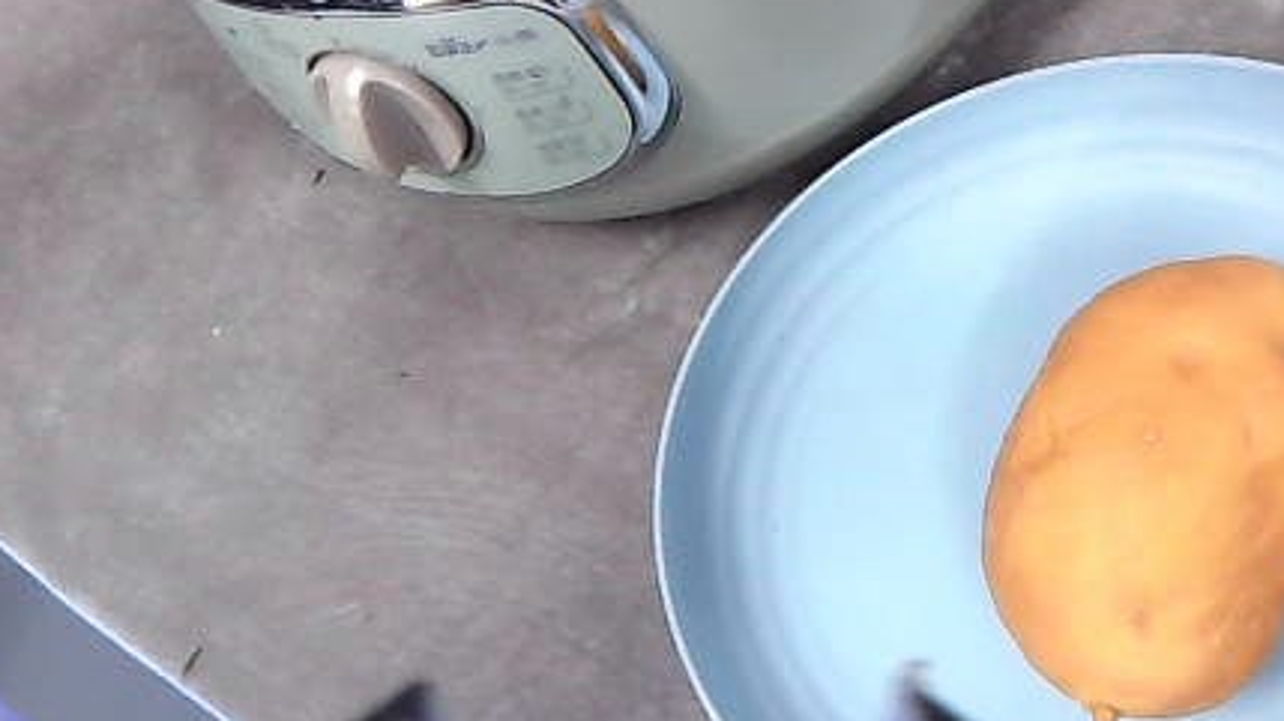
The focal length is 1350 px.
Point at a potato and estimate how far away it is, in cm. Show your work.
Pixel: (1159, 486)
Edge pixels: (1077, 701), (1252, 256)
Size in the image = √((1252 - 1077)² + (701 - 256)²) = 478 px
Physical size ≈ 9.3 cm
Depth = focal length × physical size / size in the image = 1350 × 9.3 / 478 = 26.3 cm
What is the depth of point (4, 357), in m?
0.461
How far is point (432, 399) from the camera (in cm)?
38.9
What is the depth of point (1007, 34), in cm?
36.1
